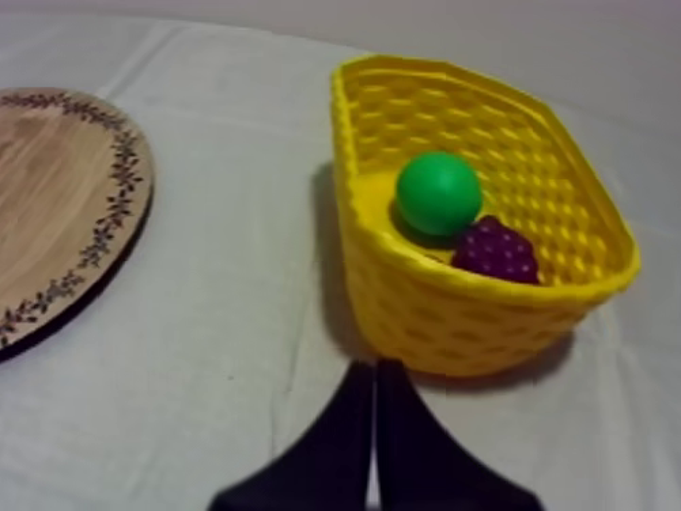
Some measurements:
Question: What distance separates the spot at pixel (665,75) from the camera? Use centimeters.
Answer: ~57.9 cm

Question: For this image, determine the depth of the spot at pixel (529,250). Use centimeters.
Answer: ~35.0 cm

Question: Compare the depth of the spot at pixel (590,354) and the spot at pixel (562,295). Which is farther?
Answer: the spot at pixel (590,354)

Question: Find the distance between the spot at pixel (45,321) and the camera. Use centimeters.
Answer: ~27.9 cm

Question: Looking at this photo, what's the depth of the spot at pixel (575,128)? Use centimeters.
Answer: ~59.4 cm

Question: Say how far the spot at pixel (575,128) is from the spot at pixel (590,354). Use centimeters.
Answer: ~35.2 cm

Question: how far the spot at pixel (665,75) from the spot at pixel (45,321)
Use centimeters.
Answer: ~73.3 cm

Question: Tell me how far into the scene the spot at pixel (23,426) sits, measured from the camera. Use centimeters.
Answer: ~24.4 cm

